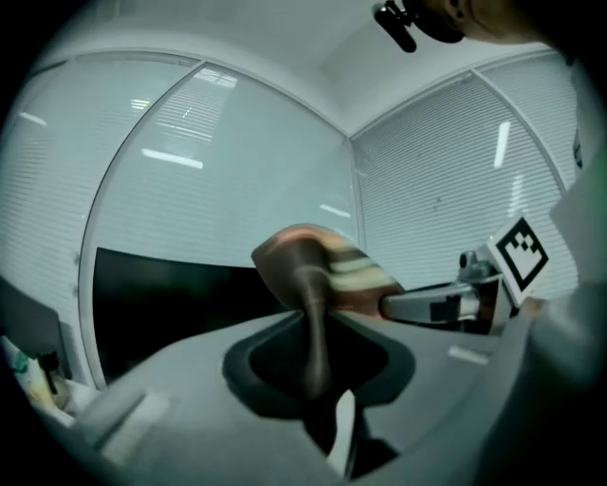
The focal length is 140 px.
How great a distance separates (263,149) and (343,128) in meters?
0.953

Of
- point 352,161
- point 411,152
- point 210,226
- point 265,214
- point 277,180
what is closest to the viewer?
point 210,226

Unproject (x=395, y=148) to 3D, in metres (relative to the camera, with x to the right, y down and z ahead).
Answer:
(0.578, -0.609, 0.745)

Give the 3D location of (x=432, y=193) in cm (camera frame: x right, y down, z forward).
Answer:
(64.0, -24.9, 56.8)

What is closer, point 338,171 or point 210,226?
point 210,226

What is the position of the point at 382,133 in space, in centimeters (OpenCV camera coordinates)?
(55.3, -79.7, 82.6)

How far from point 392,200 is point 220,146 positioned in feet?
2.955

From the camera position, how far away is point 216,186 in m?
0.436

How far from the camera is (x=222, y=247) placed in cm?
42.4

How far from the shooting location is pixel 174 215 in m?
0.344

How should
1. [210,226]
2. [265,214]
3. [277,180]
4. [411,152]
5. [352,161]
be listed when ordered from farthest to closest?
[352,161], [411,152], [277,180], [265,214], [210,226]

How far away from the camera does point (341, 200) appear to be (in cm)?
86.0

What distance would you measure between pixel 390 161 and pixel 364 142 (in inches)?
12.93

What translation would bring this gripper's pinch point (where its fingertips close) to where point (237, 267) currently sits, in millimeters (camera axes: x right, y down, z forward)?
(-166, 4, 194)

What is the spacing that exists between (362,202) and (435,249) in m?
0.530

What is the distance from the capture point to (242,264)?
1.488ft

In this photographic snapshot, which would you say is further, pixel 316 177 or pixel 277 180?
pixel 316 177

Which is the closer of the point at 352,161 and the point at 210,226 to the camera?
the point at 210,226

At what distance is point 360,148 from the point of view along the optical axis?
0.977 m

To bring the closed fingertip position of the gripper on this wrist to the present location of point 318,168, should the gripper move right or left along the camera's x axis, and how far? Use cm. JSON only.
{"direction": "right", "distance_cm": 5.8}

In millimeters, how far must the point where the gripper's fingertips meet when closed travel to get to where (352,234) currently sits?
806

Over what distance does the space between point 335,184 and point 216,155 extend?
2.167ft

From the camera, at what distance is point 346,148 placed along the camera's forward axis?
1.050 m

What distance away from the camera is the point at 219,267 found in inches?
11.08

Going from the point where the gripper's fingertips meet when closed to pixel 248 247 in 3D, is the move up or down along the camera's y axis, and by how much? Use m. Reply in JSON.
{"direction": "up", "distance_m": 0.035}

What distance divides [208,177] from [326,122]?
3.458 ft

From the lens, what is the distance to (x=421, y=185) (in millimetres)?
617
